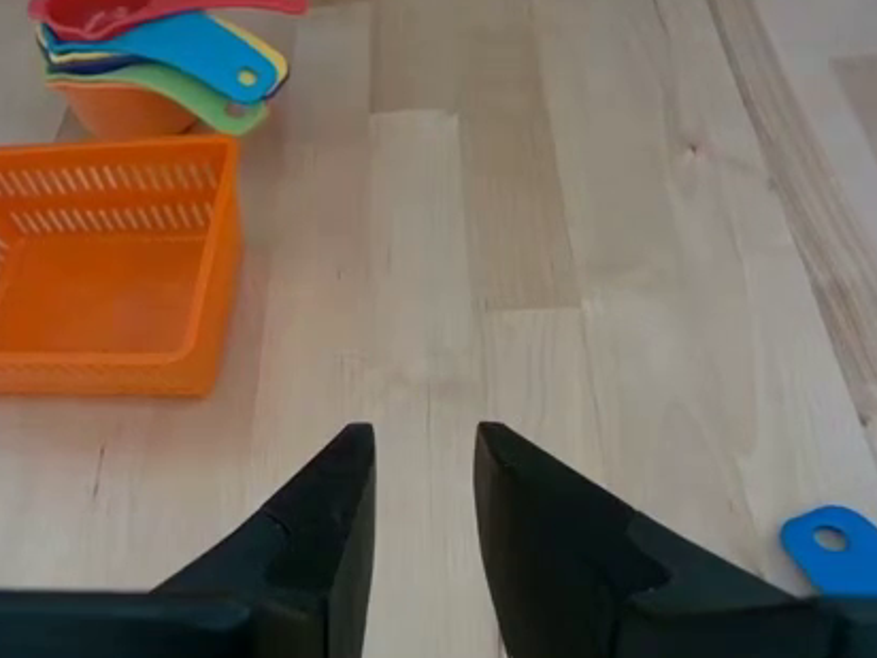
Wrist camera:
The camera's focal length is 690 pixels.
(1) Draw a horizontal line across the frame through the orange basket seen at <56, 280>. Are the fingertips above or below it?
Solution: below
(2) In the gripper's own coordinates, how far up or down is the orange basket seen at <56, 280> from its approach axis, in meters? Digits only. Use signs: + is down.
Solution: 0.040
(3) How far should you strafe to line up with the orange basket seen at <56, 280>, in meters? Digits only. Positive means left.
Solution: 0.164
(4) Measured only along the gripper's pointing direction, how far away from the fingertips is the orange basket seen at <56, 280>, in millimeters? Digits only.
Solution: 239
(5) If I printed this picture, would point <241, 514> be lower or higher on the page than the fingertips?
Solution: lower
